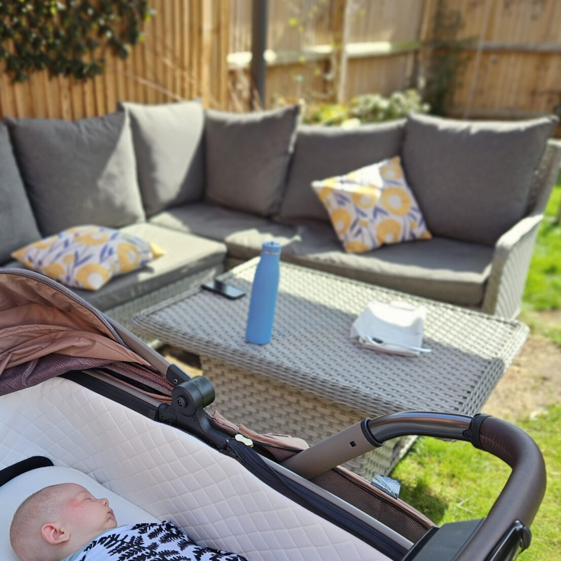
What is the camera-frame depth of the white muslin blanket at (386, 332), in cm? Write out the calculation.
Opposite edges: (351, 326), (424, 330)
Physical span parallel to the image plane ≈ 23.9 cm
Apparent span = √((424 − 351)² + (330 − 326)²) = 73 px
Focal length ≈ 630 px
Depth = focal length × physical span ÷ apparent span = 630 × 23.9 ÷ 73 = 206.3 cm
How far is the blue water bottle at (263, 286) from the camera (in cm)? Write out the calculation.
Opposite edges: (271, 241), (256, 344)
Physical span parallel to the image plane ≈ 33.3 cm
Apparent span = √((271 − 256)² + (344 − 241)²) = 104 px
Depth = focal length × physical span ÷ apparent span = 630 × 33.3 ÷ 104 = 201.7 cm
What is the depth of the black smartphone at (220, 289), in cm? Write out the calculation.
Opposite edges: (202, 283), (239, 299)
Physical span parallel to the image plane ≈ 15.5 cm
Apparent span = √((239 − 202)² + (299 − 283)²) = 40 px
Depth = focal length × physical span ÷ apparent span = 630 × 15.5 ÷ 40 = 244.1 cm
